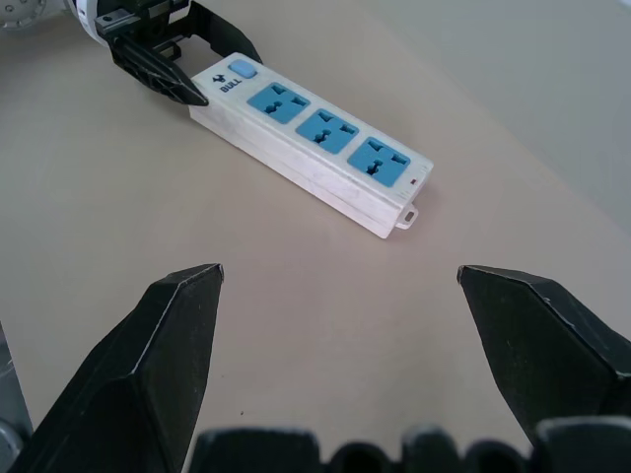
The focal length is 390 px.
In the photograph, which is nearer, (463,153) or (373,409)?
(373,409)

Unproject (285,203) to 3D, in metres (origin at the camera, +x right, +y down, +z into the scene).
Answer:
(-0.017, -0.022, 0.262)

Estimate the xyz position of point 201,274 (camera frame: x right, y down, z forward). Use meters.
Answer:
(-0.025, 0.009, 0.088)

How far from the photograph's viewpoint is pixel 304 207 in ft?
0.86

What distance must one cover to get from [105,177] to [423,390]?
0.759 ft

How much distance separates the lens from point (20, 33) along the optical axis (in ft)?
0.97

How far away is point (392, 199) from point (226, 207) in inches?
4.25

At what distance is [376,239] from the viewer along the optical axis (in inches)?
10.26

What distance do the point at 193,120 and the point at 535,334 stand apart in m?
0.27

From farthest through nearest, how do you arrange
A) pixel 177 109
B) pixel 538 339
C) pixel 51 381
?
pixel 177 109 → pixel 51 381 → pixel 538 339

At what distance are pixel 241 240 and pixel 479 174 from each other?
8.22 inches

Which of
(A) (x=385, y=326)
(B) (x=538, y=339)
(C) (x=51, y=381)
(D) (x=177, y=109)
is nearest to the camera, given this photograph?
(B) (x=538, y=339)

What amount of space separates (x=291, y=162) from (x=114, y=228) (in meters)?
0.12

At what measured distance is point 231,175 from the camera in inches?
10.43

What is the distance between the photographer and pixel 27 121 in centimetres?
25.2

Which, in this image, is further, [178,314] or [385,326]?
[385,326]

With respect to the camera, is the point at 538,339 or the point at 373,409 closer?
the point at 538,339

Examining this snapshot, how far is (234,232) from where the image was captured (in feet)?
0.79

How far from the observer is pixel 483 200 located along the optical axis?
0.984 ft

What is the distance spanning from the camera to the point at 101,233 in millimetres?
220

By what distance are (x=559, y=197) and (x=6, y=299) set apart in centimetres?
40.1

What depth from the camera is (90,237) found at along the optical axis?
0.22 meters

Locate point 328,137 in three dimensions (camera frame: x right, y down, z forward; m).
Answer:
(0.013, -0.066, 0.253)
